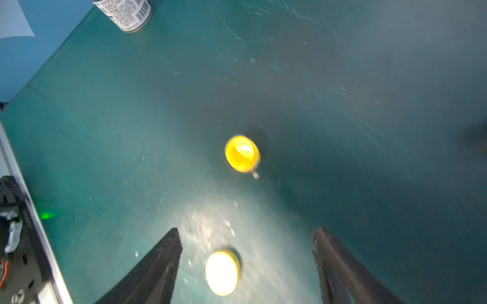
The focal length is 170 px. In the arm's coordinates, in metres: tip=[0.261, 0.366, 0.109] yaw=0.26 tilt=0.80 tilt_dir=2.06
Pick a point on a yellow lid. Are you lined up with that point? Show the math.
Yellow lid: pixel (242, 154)
Going straight down, the gripper lands at: (265, 221)
Offset right in the picture ≈ -0.017 m
Offset up in the picture ≈ 0.061 m
Picture right, in the arm's axes = (cos(yaw), sin(yaw)) = (cos(0.26), sin(0.26)) = (0.966, 0.257)
Picture up, in the arm's axes = (-sin(yaw), cos(yaw)) = (-0.257, 0.966)
Move = offset right · picture right + offset up · picture up = -0.017 · (0.966, 0.257) + 0.061 · (-0.257, 0.966) = (-0.032, 0.055) m
Target = tip + move = (0.261, 0.366) + (-0.032, 0.055) = (0.229, 0.421) m
Length of the move = √((-0.032)² + 0.055²) = 0.064 m
Lined up (within 0.02 m)? 0.064 ≥ 0.02, so no
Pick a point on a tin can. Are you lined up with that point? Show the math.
Tin can: pixel (129, 13)
Going straight down, the gripper lands at: (265, 221)
Offset right in the picture ≈ -0.221 m
Offset up in the picture ≈ 0.305 m
Picture right, in the arm's axes = (cos(yaw), sin(yaw)) = (cos(0.26), sin(0.26)) = (0.966, 0.257)
Picture up, in the arm's axes = (-sin(yaw), cos(yaw)) = (-0.257, 0.966)
Move = offset right · picture right + offset up · picture up = -0.221 · (0.966, 0.257) + 0.305 · (-0.257, 0.966) = (-0.292, 0.238) m
Target = tip + move = (0.261, 0.366) + (-0.292, 0.238) = (-0.031, 0.604) m
Length of the move = √((-0.292)² + 0.238²) = 0.377 m
Lined up (within 0.02 m)? 0.377 ≥ 0.02, so no
